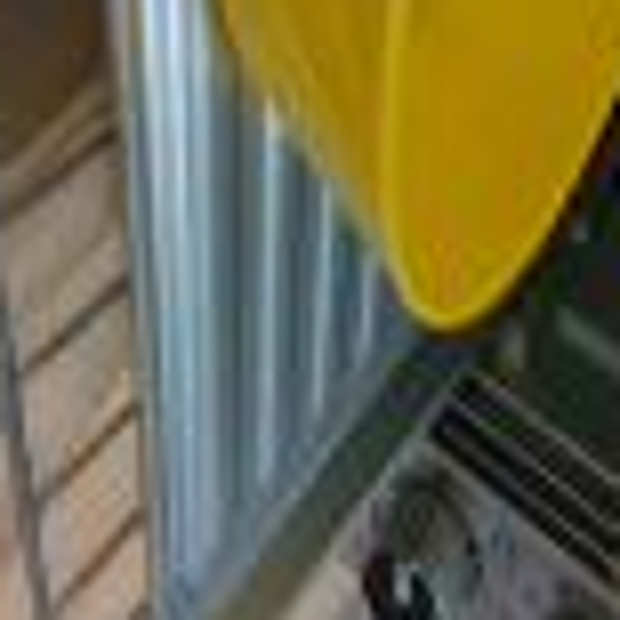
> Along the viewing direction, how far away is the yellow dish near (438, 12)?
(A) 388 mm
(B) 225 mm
B
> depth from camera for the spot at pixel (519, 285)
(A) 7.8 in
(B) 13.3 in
B
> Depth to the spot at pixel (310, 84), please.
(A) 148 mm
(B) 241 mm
A
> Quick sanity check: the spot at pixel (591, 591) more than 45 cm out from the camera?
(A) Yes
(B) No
B
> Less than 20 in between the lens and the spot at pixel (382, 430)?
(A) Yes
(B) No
A
